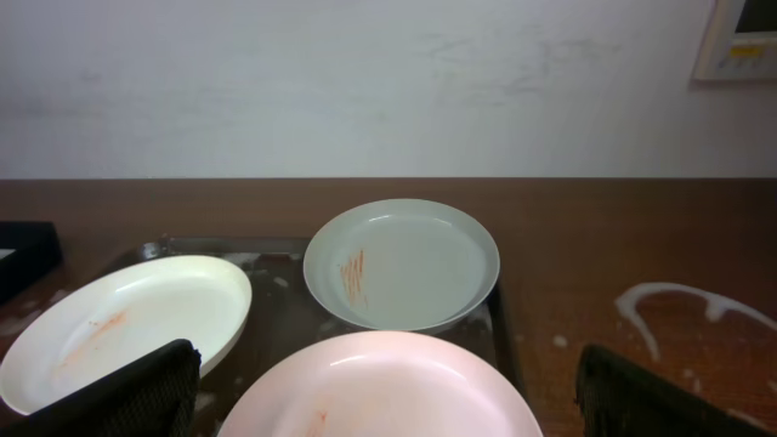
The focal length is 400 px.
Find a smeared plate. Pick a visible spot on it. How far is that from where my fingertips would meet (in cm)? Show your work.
Where the fingertips would meet: at (384, 361), depth ≈ 9.5 cm
Smeared plate: at (403, 255), depth ≈ 41.5 cm
Forward = object depth - fingertip depth = 41.5 - 9.5 = 32.0 cm
Right of the fingertips ≈ 2.0 cm
Down from the fingertips ≈ 0.6 cm
Total distance = √(forward² + right² + down²) = √(32.0² + 2.0² + 0.6²) = 32.1 cm
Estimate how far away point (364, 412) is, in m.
0.269
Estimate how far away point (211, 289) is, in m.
0.394
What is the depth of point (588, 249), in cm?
43.3
